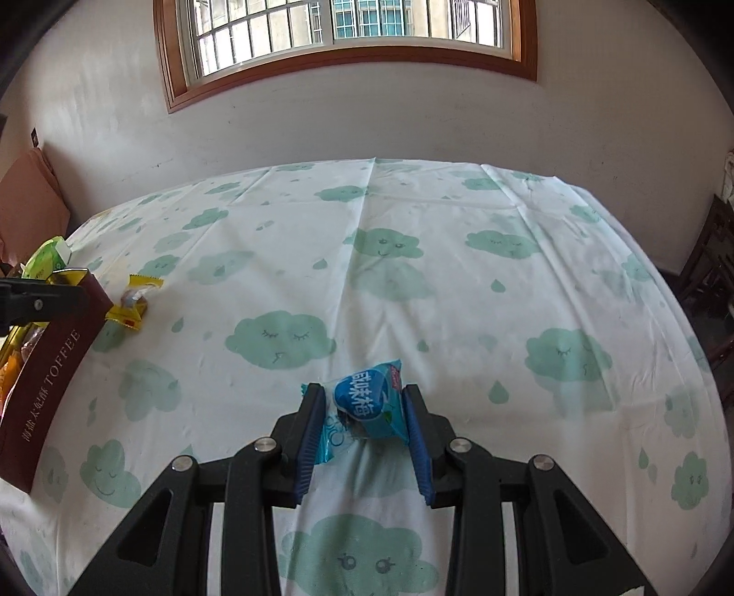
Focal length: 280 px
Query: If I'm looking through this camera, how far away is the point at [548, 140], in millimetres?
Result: That's 757 mm.
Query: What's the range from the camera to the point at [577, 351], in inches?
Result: The depth is 5.5 in.
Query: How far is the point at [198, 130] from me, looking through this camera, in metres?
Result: Close to 0.900 m.
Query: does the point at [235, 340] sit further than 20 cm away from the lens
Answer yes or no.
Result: No
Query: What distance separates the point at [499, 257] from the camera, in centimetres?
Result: I'd estimate 20.9 cm.
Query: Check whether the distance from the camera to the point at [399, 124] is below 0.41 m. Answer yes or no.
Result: No
